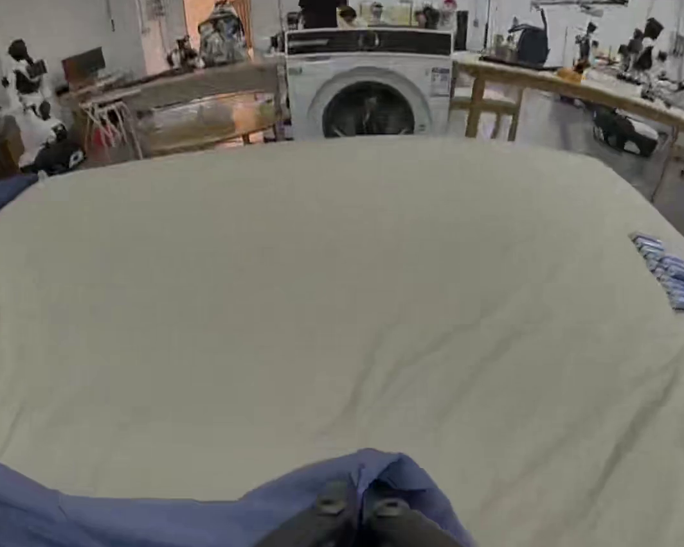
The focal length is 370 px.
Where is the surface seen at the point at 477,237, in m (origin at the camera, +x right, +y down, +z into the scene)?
(0.191, -0.054, 0.495)

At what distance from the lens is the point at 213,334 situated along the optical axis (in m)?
0.37

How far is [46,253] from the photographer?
0.55m

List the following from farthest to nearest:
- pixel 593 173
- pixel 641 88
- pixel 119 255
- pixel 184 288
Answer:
1. pixel 641 88
2. pixel 593 173
3. pixel 119 255
4. pixel 184 288

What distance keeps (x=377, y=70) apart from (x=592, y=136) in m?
3.82

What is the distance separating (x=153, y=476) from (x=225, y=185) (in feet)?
1.83

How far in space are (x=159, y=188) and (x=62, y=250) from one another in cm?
24.7

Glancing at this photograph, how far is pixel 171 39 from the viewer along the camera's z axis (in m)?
5.00

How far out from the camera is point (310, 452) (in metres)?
0.27

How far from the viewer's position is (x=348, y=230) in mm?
519

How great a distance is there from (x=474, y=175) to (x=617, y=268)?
33.1cm

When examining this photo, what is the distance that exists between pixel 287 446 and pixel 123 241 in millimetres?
470

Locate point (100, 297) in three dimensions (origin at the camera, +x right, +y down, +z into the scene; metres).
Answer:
(-0.332, 0.023, 0.435)

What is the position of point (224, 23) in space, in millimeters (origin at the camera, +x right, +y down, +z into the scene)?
(-505, -1095, 1312)

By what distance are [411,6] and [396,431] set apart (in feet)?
24.77

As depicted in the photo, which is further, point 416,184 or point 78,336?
point 416,184

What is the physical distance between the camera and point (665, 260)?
17.47 inches

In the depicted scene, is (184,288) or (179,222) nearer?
(184,288)

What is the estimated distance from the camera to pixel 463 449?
0.26m

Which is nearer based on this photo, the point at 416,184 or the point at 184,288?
the point at 184,288

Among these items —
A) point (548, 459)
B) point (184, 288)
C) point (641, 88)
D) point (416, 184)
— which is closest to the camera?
point (548, 459)

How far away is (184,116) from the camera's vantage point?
6.001ft

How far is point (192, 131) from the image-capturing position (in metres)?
1.66
